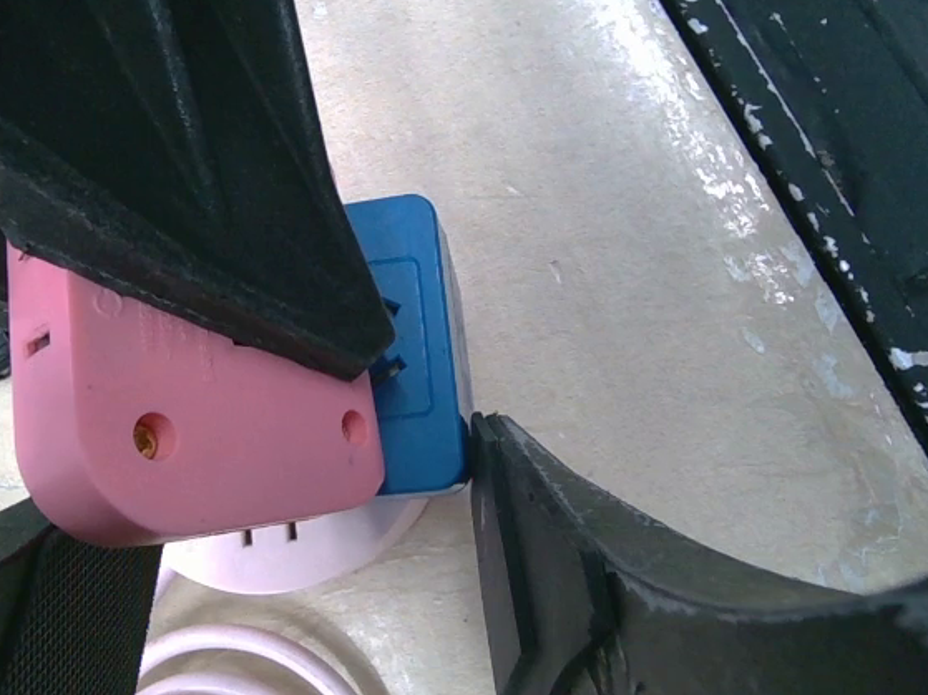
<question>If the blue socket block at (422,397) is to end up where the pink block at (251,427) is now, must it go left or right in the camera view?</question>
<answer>left</answer>
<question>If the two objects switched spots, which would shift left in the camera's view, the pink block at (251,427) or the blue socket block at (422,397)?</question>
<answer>the blue socket block</answer>
